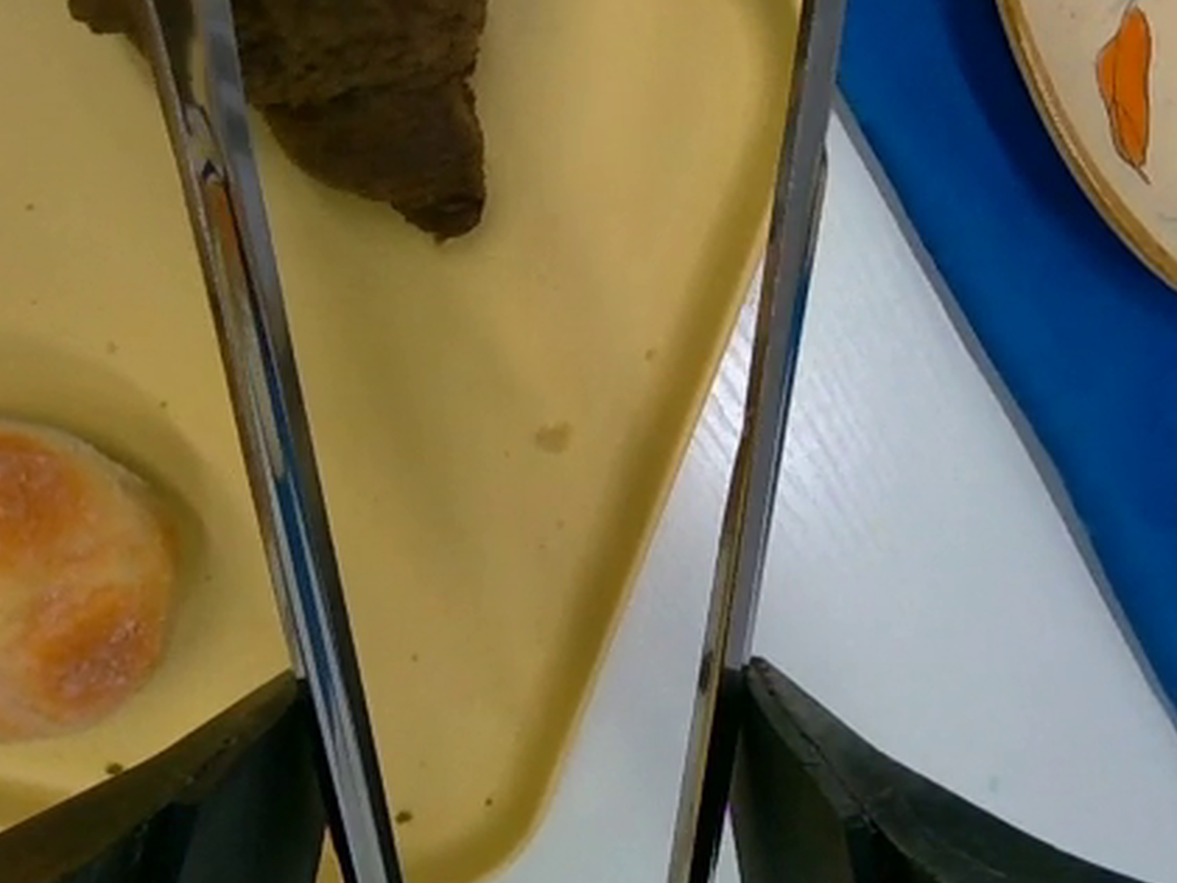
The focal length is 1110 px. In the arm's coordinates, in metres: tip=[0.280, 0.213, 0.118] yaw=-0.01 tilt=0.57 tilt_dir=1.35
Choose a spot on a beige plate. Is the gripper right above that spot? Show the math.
Beige plate: at (510, 381)
Going straight down, the gripper lands at: (489, 497)
Offset right in the image ~ 0.005 m
Offset up in the image ~ 0.024 m
Image right, in the arm's axes = (cos(yaw), sin(yaw)) = (cos(-0.01), sin(-0.01)) = (1.000, -0.010)
Image up, in the arm's axes = (-sin(yaw), cos(yaw)) = (0.010, 1.000)
Move = offset right * image right + offset up * image up = 0.005 * (1.000, -0.010) + 0.024 * (0.010, 1.000) = (0.005, 0.024) m
Target = tip + move = (0.280, 0.213) + (0.005, 0.024) = (0.285, 0.237) m
Length of the move = sqrt(0.005**2 + 0.024**2) = 0.025 m
Lined up (within 0.02 m)? 0.025 >= 0.02, so no
